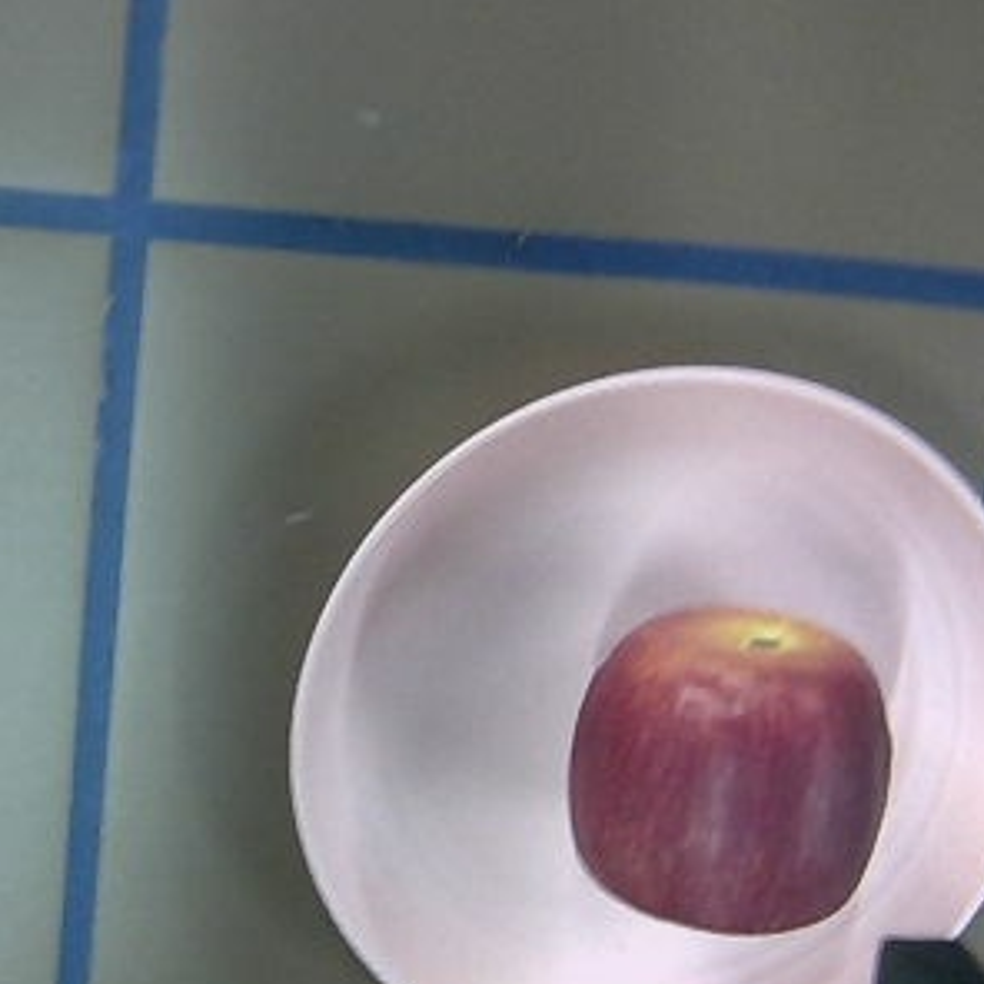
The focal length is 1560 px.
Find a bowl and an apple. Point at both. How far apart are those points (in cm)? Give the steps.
Bowl: at (639, 493), depth: about 41.9 cm
Apple: at (729, 749), depth: about 36.1 cm
Gap across the image: about 6.4 cm
Depth gap = 41.9 - 36.1 = 5.8 cm
Distance = sqrt(gap across the image^2 + depth gap^2) = sqrt(6.4^2 + 5.8^2) = 8.6 cm
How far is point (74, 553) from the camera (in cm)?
42.9
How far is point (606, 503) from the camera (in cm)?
41.9
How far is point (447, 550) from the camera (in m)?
0.419
